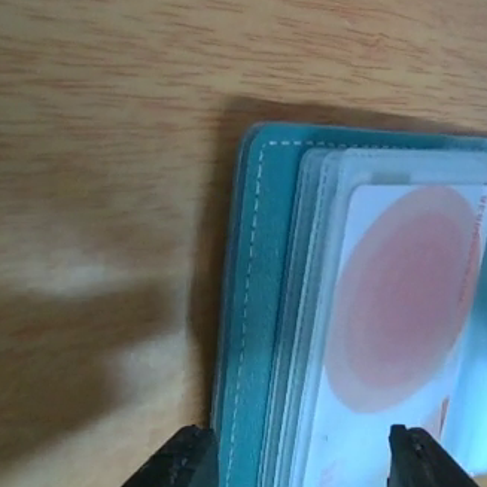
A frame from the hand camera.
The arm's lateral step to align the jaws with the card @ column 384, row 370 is 1.8 cm right.
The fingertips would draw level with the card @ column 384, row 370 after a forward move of 3.5 cm.
